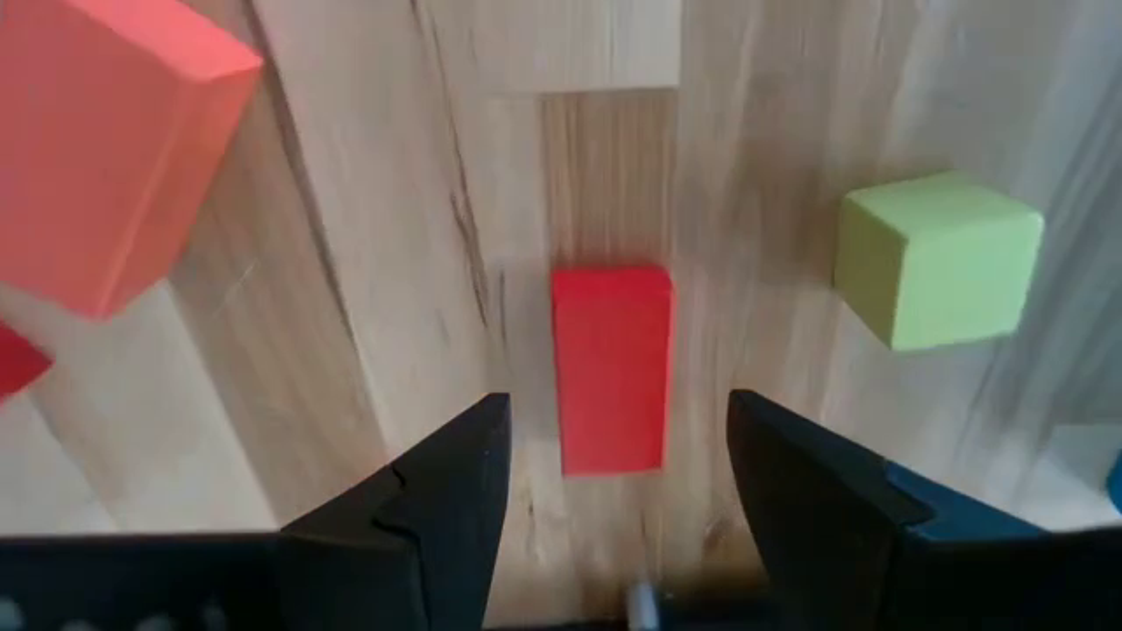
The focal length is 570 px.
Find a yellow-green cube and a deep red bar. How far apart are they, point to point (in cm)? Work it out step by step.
Yellow-green cube: at (937, 260), depth ≈ 12.1 cm
Deep red bar: at (612, 368), depth ≈ 15.2 cm
Offset in the image plane ≈ 7.2 cm
Depth offset = 15.2 - 12.1 = 3.1 cm
Distance = sqrt(offset in the image plane^2 + depth offset^2) = sqrt(7.2^2 + 3.1^2) = 7.8 cm
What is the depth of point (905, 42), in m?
0.129
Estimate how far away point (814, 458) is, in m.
0.076
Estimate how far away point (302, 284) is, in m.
0.151
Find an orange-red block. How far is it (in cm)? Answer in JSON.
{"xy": [106, 142], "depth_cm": 10.1}
